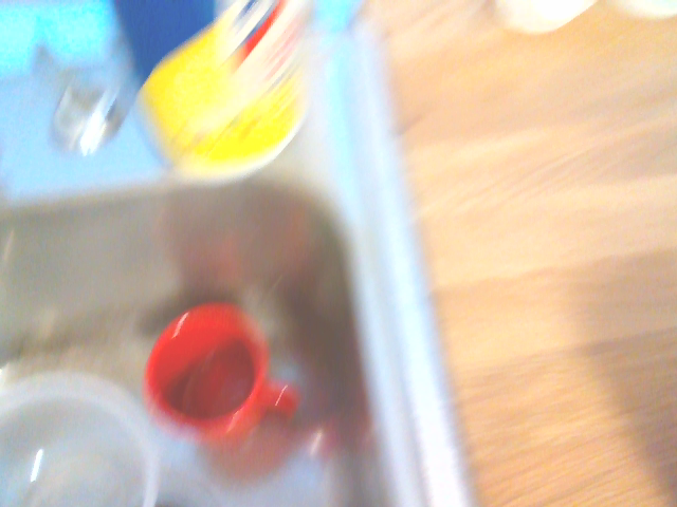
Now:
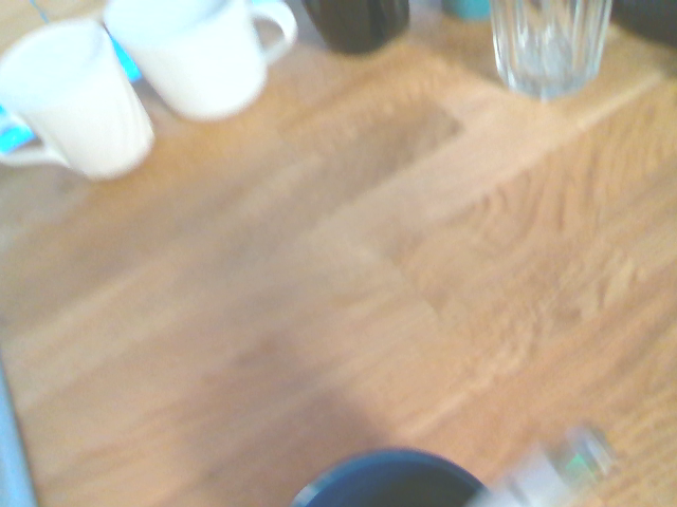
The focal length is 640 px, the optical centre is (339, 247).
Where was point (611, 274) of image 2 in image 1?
out of view
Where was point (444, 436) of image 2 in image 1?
out of view
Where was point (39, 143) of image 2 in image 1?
out of view
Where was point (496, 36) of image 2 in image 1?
out of view
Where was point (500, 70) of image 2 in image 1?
out of view
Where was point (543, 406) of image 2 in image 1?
out of view
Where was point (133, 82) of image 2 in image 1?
out of view
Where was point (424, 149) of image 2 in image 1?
out of view
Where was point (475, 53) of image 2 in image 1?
out of view
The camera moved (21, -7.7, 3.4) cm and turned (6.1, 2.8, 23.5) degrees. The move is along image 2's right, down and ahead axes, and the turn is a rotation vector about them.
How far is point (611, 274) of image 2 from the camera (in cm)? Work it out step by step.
In image 1: out of view, so can't triangulate
Depth ≈ 33.1 cm
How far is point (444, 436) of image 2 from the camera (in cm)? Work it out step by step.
In image 1: out of view, so can't triangulate
Depth ≈ 30.4 cm
